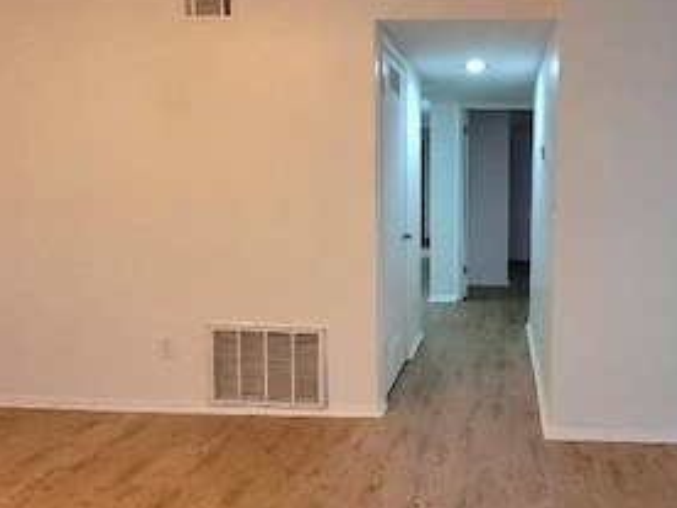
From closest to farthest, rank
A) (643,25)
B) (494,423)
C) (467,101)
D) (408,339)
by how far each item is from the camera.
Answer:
(643,25)
(494,423)
(408,339)
(467,101)

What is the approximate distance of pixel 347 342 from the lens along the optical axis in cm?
392

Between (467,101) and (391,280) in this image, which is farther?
(467,101)

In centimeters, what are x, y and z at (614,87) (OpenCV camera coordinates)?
(130, -79, 320)

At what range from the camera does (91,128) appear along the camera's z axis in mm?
4028

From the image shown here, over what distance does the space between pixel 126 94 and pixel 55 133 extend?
439 millimetres

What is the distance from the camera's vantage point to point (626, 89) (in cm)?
319

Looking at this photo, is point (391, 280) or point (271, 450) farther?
point (391, 280)

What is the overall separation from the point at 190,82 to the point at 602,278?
2330 mm

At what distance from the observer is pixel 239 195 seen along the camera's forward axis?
154 inches

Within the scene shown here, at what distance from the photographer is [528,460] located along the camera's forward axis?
3201mm

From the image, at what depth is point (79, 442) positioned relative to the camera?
3.71 meters

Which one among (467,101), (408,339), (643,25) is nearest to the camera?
(643,25)

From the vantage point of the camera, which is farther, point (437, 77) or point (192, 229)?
point (437, 77)

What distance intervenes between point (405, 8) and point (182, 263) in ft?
5.85

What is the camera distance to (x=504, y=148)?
8.29 meters

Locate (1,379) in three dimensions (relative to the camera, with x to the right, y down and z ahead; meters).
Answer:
(-1.81, 0.69, 4.34)

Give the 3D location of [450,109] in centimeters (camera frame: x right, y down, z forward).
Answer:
(113, -144, 705)

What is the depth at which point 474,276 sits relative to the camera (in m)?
8.32

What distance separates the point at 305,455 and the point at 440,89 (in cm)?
378

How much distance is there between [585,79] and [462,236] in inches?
159

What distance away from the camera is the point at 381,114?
3.88m

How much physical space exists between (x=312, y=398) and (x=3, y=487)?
1434 mm
